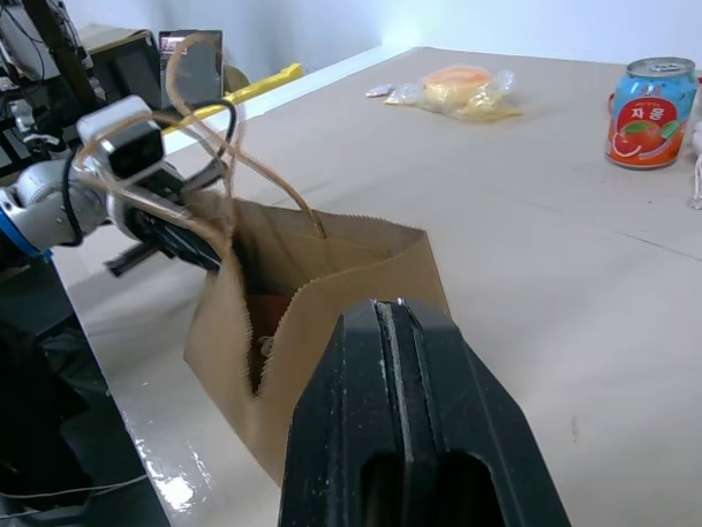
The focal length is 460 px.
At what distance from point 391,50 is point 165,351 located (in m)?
0.793

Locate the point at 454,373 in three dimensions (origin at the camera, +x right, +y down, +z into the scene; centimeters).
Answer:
(1.5, 1.6, 6.7)

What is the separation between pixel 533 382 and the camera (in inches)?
10.47

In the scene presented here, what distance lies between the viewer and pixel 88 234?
360mm

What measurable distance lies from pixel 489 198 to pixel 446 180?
0.195ft

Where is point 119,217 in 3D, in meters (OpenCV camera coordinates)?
(-0.170, -0.034, 0.330)

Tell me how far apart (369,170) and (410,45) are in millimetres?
525

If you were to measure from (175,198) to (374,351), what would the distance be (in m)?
0.280

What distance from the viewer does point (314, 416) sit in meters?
0.063

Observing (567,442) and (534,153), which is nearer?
(567,442)

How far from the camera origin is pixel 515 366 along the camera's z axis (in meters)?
0.277

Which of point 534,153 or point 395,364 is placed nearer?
point 395,364

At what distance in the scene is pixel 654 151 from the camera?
0.404m

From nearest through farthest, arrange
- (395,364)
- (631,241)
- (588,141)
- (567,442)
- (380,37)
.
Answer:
1. (395,364)
2. (567,442)
3. (631,241)
4. (588,141)
5. (380,37)

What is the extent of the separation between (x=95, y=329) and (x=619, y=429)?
404mm

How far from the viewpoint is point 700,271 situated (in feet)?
0.996

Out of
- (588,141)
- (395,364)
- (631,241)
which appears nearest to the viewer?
(395,364)

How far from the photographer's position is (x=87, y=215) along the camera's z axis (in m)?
0.346

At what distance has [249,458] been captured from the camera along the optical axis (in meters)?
0.270

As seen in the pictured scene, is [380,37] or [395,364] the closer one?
[395,364]

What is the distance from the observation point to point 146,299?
421 millimetres

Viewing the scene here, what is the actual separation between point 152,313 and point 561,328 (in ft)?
1.087

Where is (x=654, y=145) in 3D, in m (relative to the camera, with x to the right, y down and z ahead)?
(0.269, -0.105, 0.404)
